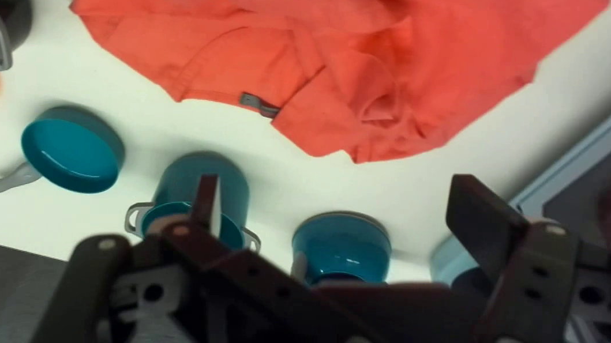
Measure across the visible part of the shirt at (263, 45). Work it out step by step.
Physical size ≈ 38.3 cm
Edges: (100, 45), (559, 45)
Apparent size = 559 − 100 = 459 px
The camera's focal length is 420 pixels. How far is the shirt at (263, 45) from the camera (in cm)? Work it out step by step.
Distance = focal length × physical size / apparent size = 420 × 38.3 / 459 = 35.0 cm
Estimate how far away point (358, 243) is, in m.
0.502
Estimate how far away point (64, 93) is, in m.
0.459
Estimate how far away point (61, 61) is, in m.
0.432
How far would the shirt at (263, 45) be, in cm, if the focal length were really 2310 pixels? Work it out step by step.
Distance = focal length × physical size / apparent size = 2310 × 38.3 / 459 = 192.8 cm
